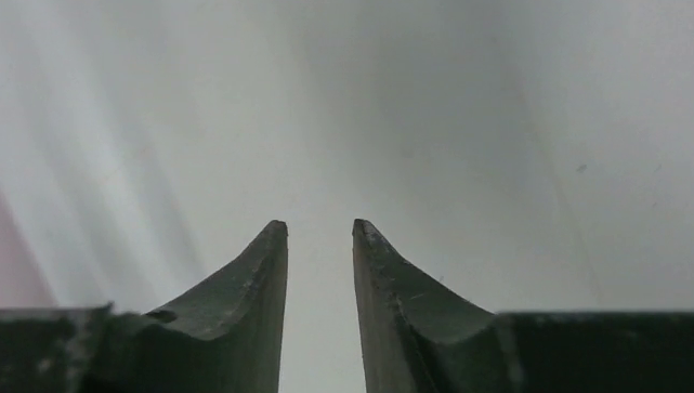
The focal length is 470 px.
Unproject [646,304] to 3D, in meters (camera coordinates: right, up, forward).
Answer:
(0.129, -0.047, 0.209)

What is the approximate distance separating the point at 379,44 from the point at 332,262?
142 millimetres

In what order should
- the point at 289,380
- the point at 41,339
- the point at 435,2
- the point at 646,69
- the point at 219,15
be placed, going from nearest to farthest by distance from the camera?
the point at 41,339 < the point at 646,69 < the point at 435,2 < the point at 219,15 < the point at 289,380

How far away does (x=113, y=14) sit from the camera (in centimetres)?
34.0

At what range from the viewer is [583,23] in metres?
0.182

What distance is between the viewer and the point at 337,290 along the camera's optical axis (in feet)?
1.024

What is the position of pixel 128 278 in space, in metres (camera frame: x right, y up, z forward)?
(-0.230, -0.086, 0.480)

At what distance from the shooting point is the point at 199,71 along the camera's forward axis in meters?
0.309

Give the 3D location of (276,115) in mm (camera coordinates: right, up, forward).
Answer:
(-44, 50, 286)

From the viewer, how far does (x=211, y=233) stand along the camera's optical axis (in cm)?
36.8

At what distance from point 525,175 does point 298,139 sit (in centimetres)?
13.2

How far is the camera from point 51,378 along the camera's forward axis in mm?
31

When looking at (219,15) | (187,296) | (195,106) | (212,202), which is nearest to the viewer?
(187,296)

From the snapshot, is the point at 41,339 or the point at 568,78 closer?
the point at 41,339

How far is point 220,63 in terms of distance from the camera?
0.971 feet

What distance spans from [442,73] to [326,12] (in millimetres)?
71

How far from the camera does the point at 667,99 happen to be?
177mm

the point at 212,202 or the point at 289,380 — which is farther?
the point at 289,380

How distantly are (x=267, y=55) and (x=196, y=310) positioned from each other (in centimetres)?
22.2

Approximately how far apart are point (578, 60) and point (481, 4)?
46mm

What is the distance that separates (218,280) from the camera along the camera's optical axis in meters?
0.093

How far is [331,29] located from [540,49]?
0.104 meters

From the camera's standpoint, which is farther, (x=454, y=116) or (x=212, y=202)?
(x=212, y=202)
